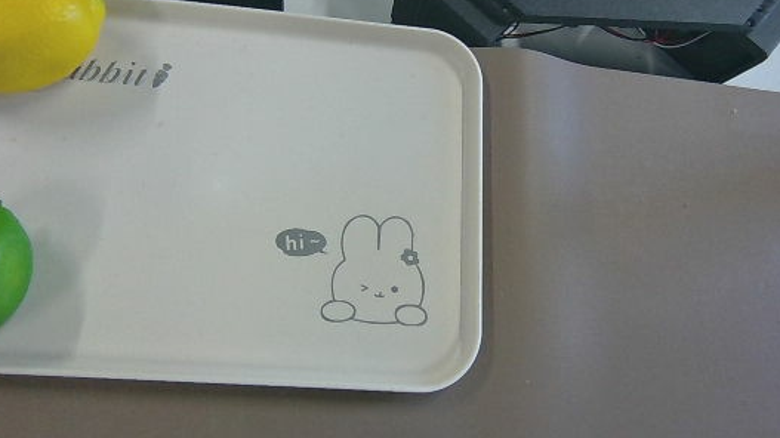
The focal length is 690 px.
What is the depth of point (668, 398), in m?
0.399
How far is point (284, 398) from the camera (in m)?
0.368
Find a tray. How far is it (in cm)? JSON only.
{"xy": [244, 193], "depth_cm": 39.9}
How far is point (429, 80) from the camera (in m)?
0.437
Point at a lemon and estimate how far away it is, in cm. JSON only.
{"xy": [17, 24], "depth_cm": 35.4}
